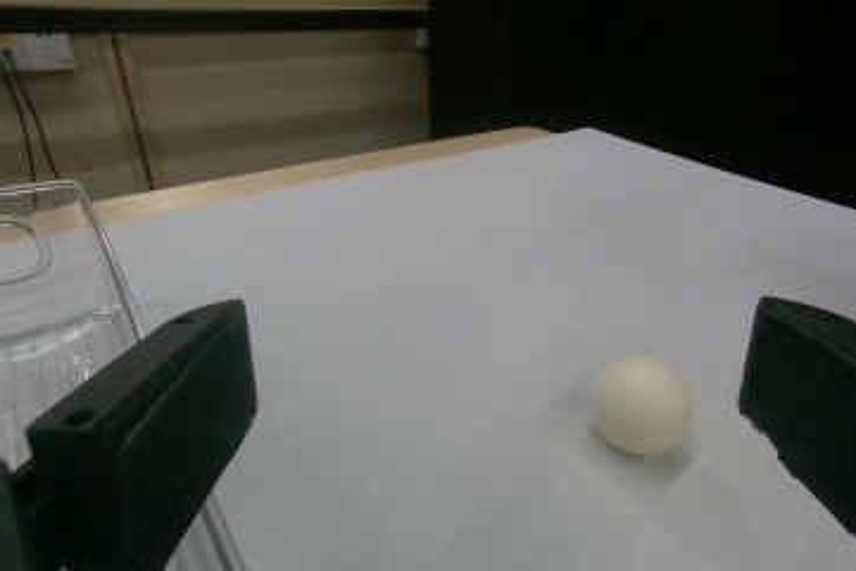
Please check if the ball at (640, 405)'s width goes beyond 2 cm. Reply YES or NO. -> YES
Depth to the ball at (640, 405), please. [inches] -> That's 8 in.
